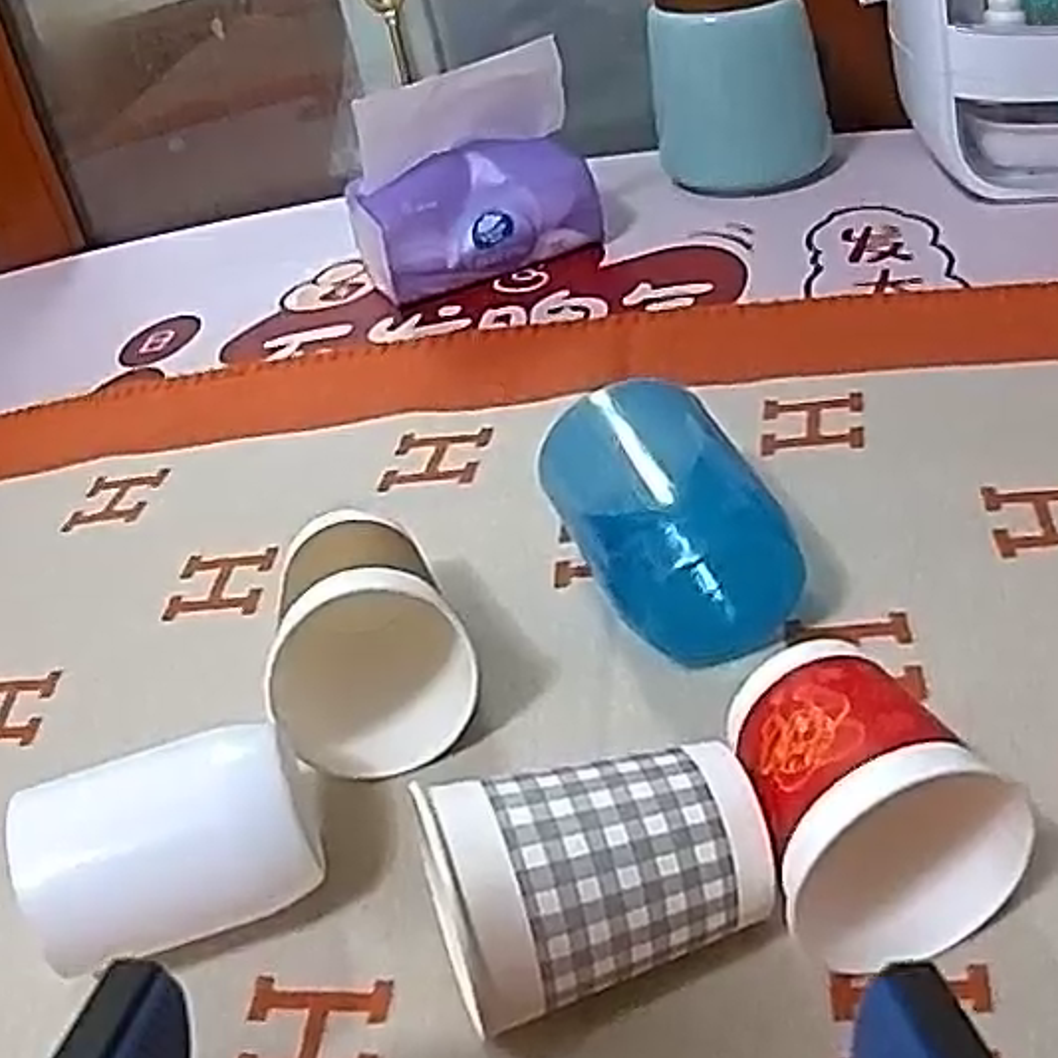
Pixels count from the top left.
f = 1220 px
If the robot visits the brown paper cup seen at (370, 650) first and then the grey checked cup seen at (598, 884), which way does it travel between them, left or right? right
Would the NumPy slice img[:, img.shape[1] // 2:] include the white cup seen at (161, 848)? no
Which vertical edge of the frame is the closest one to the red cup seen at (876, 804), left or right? right
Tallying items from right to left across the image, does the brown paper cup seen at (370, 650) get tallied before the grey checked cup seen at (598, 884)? no
